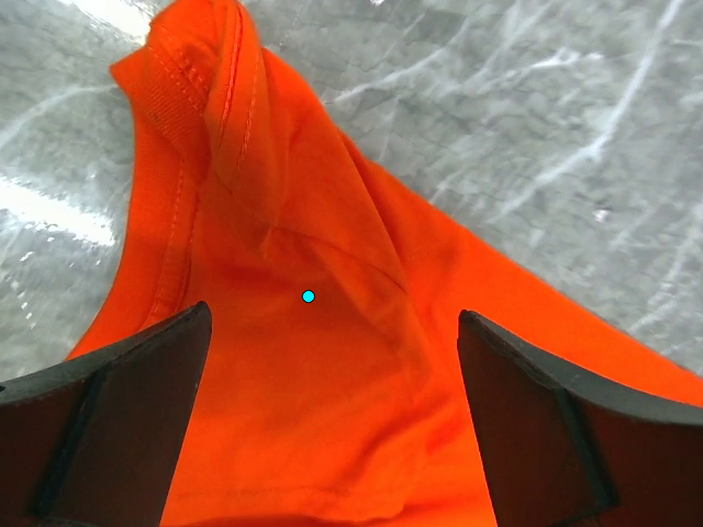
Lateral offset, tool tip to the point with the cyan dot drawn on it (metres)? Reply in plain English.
0.014 meters to the left, roughly.
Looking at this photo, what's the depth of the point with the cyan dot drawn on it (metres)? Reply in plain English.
I'd estimate 0.200 meters.
